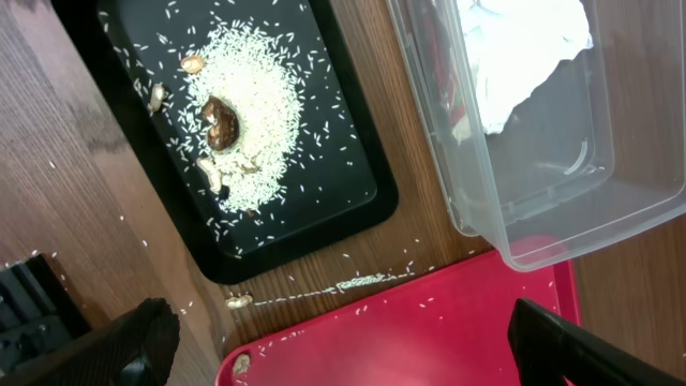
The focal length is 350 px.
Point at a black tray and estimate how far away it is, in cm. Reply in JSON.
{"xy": [322, 183], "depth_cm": 33.9}
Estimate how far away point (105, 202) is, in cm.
31.8
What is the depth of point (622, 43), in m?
0.34
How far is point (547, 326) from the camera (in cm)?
7.8
